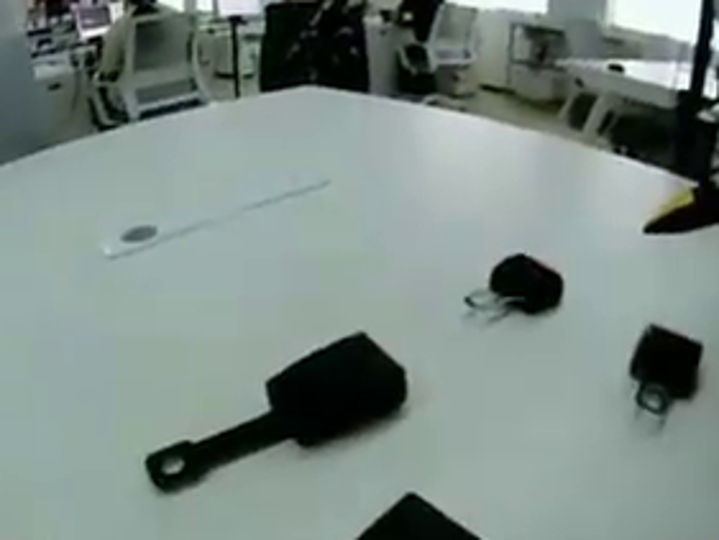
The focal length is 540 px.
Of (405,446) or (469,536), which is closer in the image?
(469,536)

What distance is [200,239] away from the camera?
0.532 m

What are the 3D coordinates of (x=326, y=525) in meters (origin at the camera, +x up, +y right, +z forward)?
(-0.127, -0.016, 0.249)

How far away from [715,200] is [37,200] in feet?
2.540

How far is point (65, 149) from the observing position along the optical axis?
88.1cm

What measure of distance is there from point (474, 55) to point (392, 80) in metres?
0.817

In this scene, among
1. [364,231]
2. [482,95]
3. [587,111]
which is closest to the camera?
[364,231]

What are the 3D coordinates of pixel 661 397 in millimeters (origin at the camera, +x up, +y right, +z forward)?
(-84, 204, 317)

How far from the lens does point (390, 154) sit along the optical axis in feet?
2.498

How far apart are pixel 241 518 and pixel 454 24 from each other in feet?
15.280

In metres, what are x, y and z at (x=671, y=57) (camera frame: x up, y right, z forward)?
(1.789, 2.598, 3.729)

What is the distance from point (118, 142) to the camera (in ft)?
2.953

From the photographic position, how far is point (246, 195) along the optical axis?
63.2 cm

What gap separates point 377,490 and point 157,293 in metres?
0.271

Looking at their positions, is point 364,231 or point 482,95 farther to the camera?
point 482,95

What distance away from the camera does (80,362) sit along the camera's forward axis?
1.178ft

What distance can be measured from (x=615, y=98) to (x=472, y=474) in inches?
91.06

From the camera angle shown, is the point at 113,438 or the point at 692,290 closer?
the point at 113,438

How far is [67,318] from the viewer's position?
1.333 feet

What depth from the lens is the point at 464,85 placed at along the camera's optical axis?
15.509ft

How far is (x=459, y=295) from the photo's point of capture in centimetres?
43.6

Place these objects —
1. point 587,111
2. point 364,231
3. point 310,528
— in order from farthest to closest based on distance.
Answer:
point 587,111 → point 364,231 → point 310,528

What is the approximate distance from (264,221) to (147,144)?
429 mm
